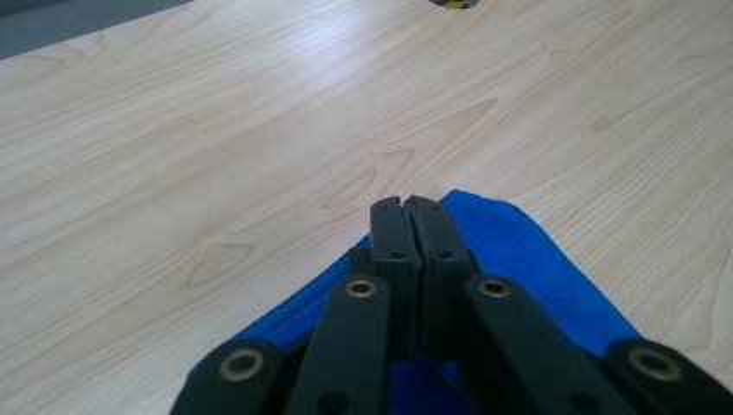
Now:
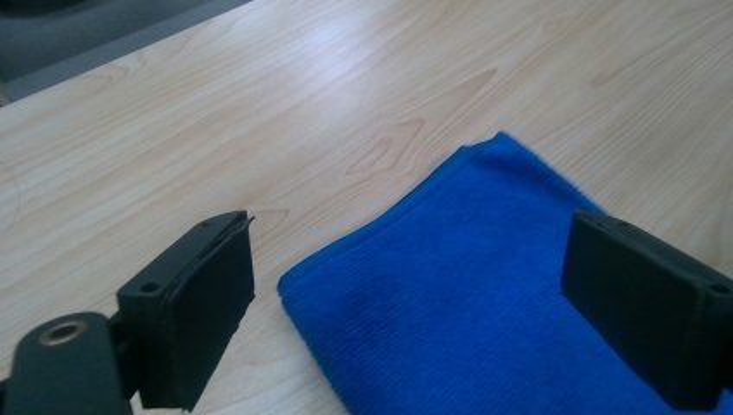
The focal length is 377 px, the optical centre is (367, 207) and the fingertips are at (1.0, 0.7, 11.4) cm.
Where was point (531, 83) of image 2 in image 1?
[531, 120]
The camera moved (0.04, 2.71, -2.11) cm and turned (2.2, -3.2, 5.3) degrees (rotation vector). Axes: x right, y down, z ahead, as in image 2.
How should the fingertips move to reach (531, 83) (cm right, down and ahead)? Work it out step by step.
Match in image 1: (531, 120)
Lens distortion: small
Without the rotation = (531, 120) rotated by (-2.2, 3.2, -5.3) degrees = (547, 117)
Shift in y = 117 - 83 = 34 px
Pixels from centre = 117 - 207 = -90 px
Depth = (focal length * move down - pixels from centre * move ahead) / shift = (377 * 2.71 - (-90) * (-2.11)) / 34 = (1021.67 - 189.9) / 34 = 831.77 / 34 = 24.5 cm
Right of the camera = (x - centre x) * depth / focal length = (531 - 367) * 24.5 / 377 = 10.7 cm
Down from the camera = (y - centre y) * depth / focal length = (83 - 207) * 24.5 / 377 = -8.1 cm
From the fingertips = (right, down, depth) - fingertips = (10.7, -8.1, 24.5) - (1.0, 0.7, 11.4) = (9.7, -8.8, 13.1) cm
Would the fingertips close on that exact spot? no
